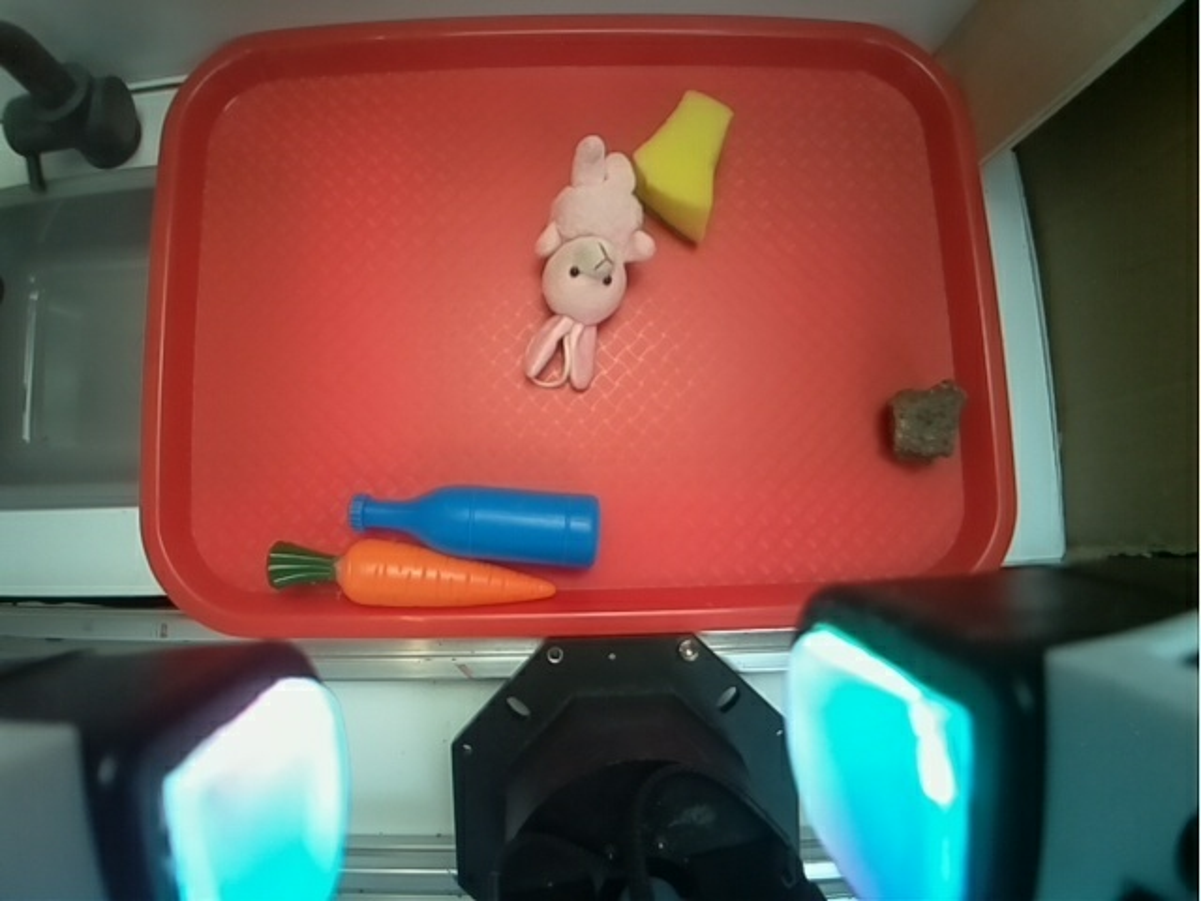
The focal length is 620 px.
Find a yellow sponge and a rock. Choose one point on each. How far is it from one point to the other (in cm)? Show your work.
Yellow sponge: at (684, 164), depth: about 28.0 cm
Rock: at (926, 421), depth: about 27.4 cm
Difference across the image: about 16.1 cm
Depth difference = 28.0 - 27.4 = 0.6 cm
Distance = sqrt(difference across the image^2 + depth difference^2) = sqrt(16.1^2 + 0.6^2) = 16.1 cm
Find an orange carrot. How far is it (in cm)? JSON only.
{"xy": [423, 573], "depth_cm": 27.1}
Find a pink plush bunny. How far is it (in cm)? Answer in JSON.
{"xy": [588, 259], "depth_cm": 27.4}
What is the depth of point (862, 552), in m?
0.294
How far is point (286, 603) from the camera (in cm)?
27.9
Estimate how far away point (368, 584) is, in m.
0.269
